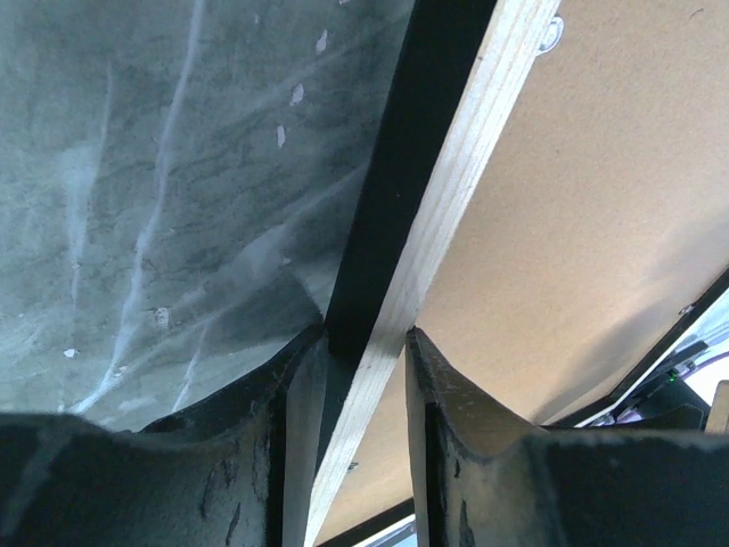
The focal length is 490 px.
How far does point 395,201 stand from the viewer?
0.114m

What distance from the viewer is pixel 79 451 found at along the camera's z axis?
35 mm

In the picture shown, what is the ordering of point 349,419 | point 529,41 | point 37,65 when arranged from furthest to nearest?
1. point 349,419
2. point 529,41
3. point 37,65

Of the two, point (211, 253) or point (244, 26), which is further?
point (211, 253)

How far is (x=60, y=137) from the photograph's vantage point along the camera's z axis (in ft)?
0.263

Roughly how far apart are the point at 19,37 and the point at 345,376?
108 mm

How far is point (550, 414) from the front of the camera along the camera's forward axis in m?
0.395

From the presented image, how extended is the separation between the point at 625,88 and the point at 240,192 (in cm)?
11.1

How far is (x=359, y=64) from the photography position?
0.097 meters

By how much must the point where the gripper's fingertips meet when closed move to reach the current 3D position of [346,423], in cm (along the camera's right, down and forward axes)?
(-0.6, 3.0, 1.0)

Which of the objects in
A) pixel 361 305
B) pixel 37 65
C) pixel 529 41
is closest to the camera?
pixel 37 65

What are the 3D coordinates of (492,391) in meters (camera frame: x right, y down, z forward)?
(0.071, 0.065, 0.269)

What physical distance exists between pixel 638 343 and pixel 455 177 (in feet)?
1.115

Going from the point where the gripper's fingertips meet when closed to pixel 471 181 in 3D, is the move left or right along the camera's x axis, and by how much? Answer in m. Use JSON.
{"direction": "right", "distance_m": 0.024}

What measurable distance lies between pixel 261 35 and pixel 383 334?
80mm

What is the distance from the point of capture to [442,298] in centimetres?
16.9

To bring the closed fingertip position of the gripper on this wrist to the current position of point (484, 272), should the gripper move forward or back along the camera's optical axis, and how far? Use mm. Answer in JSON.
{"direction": "forward", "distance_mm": 21}

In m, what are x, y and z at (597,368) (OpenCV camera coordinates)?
(0.175, 0.072, 0.361)

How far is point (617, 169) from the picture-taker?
6.50 inches

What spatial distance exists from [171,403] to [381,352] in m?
0.062

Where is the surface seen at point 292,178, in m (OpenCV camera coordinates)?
(-0.016, -0.021, 0.109)

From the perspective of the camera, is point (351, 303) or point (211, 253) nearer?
point (211, 253)

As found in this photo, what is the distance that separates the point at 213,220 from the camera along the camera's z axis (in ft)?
0.347

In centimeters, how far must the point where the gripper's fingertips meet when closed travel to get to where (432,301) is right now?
3.1

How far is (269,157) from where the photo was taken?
0.102m

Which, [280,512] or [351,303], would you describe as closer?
[280,512]
